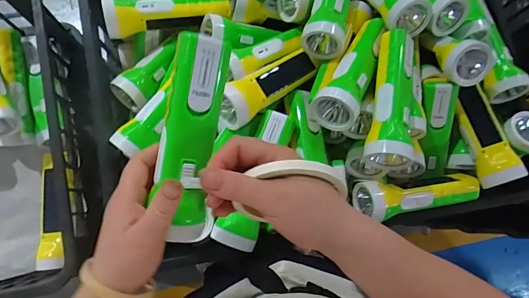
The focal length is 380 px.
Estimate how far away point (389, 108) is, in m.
0.43
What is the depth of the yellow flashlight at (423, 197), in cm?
50.0
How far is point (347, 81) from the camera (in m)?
0.45
